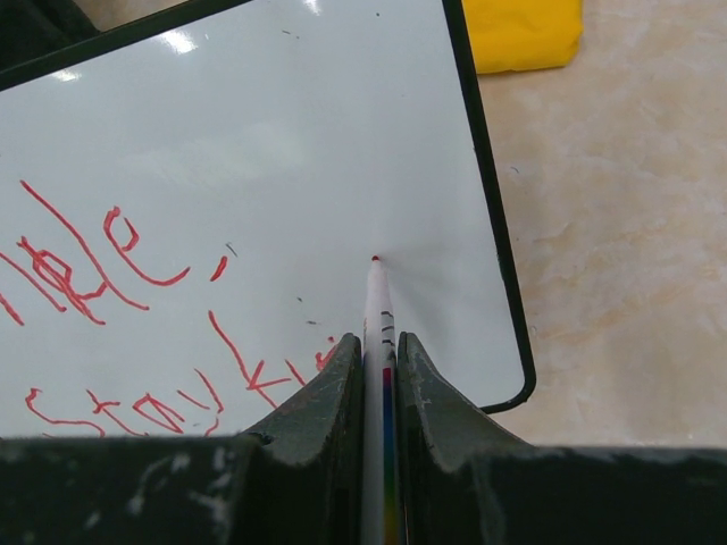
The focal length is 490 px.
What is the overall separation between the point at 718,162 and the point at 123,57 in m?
0.318

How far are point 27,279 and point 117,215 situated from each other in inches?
2.31

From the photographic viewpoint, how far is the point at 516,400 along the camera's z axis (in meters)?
0.244

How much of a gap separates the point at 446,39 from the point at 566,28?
0.215 m

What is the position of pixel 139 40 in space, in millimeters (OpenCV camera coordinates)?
(-72, -75, 164)

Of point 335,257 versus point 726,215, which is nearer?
point 335,257

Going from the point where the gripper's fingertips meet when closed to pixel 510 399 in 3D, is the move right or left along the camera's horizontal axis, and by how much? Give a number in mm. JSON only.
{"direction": "right", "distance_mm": 70}

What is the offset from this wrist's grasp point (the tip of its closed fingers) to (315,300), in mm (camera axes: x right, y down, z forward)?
(-28, -9, 73)

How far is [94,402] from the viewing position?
0.874 feet

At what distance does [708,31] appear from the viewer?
314 millimetres

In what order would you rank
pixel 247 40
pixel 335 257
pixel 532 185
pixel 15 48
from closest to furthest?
pixel 247 40
pixel 335 257
pixel 532 185
pixel 15 48

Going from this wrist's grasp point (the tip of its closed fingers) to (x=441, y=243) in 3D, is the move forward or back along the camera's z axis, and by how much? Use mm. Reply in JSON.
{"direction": "forward", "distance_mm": 53}

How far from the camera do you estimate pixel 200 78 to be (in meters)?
0.170

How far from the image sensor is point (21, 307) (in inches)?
9.12

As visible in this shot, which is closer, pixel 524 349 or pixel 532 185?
pixel 524 349

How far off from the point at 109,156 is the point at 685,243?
0.974 feet

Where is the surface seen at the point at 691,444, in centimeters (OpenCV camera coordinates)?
(17.1, 9.0, 24.3)

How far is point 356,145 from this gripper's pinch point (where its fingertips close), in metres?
0.075

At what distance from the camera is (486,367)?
9.38 inches

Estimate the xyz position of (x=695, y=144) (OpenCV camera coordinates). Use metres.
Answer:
(0.208, -0.080, 0.291)

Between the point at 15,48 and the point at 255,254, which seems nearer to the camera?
the point at 255,254

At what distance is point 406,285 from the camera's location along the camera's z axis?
215 millimetres

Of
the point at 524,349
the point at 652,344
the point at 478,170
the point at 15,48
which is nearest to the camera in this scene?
the point at 478,170

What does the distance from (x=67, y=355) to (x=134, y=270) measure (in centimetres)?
6.9

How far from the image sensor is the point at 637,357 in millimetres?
263

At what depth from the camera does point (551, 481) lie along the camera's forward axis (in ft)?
0.103

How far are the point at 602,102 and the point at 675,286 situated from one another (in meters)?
0.133
